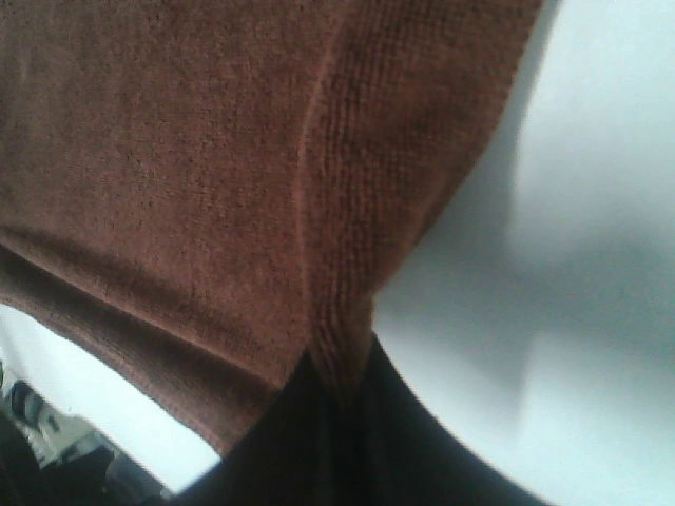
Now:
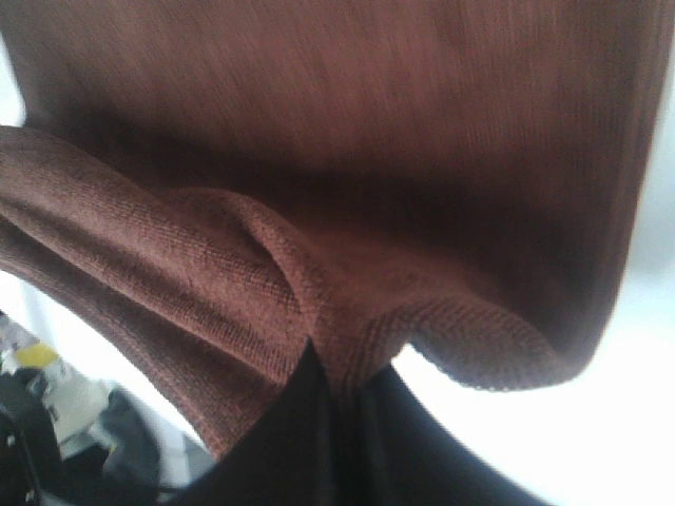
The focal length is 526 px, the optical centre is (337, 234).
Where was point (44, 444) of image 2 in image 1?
[28, 477]
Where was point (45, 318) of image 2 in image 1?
[15, 355]
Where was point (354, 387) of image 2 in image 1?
on the gripper
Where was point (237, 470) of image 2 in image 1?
on the gripper
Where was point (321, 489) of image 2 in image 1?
on the gripper
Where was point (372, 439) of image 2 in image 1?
on the gripper
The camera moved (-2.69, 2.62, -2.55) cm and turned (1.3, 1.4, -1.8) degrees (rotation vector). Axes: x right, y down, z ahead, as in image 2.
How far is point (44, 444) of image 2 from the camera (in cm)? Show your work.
In image 1: (28, 477)
Lens distortion: small
Corrected for the turn = (28, 477) rotated by (-1.3, -1.4, 1.8) degrees = (-1, 485)
Disparity in x = -1 − 44 = -45 px
Pixels from centre = -1 − 337 = -338 px
Depth = (focal length × move right − pixels from centre × move ahead) ÷ disparity = (526 × (-2.69) − (-338) × (-2.55)) ÷ (-45) = (-1414.94 − 861.9) ÷ (-45) = -2276.84 ÷ (-45) = 50.6 cm
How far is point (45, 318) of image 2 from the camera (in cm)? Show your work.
In image 1: (15, 355)
Lens distortion: small
Corrected for the turn = (15, 355) rotated by (-1.3, -1.4, 1.8) degrees = (-9, 359)
Disparity in x = -9 − 45 = -54 px
Pixels from centre = -9 − 337 = -346 px
Depth = (focal length × move right − pixels from centre × move ahead) ÷ disparity = (526 × (-2.69) − (-346) × (-2.55)) ÷ (-54) = (-1414.94 − 882.3) ÷ (-54) = -2297.24 ÷ (-54) = 42.5 cm
